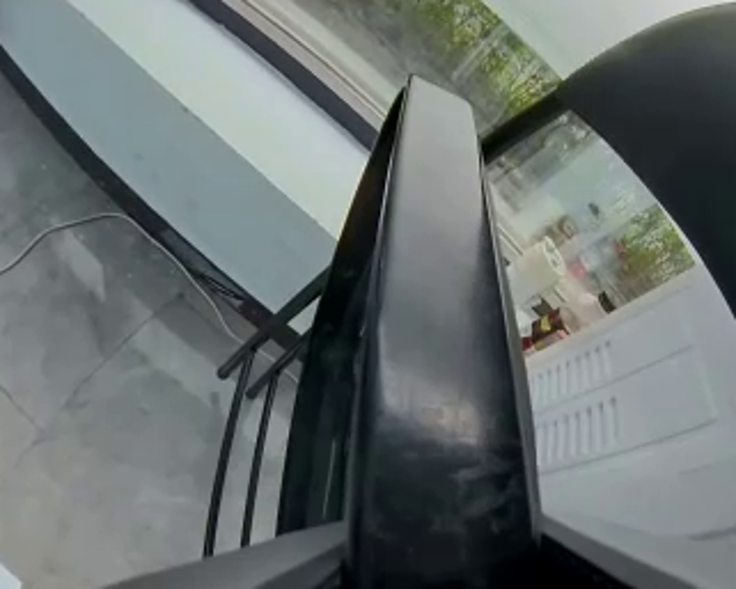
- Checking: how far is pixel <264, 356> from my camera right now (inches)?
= 31.5
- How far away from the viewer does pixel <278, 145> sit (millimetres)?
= 589
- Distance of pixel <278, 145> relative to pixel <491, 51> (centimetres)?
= 44.1
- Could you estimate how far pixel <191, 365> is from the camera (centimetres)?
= 71.2
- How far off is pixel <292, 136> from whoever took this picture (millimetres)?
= 620
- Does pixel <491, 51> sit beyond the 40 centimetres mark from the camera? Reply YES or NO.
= YES
